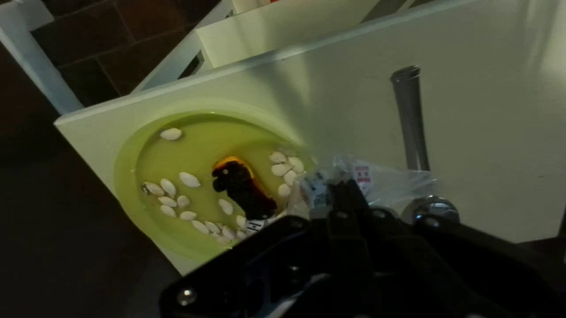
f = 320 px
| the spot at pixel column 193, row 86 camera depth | 24.8 cm. |
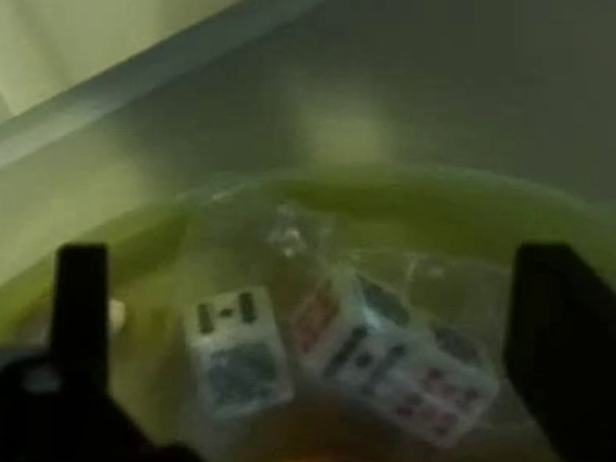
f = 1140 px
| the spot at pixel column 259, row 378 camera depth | 20.7 cm. |
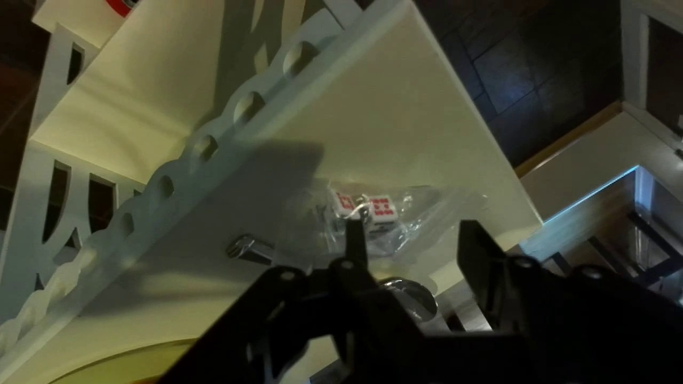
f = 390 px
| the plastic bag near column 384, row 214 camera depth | 23.2 cm. |
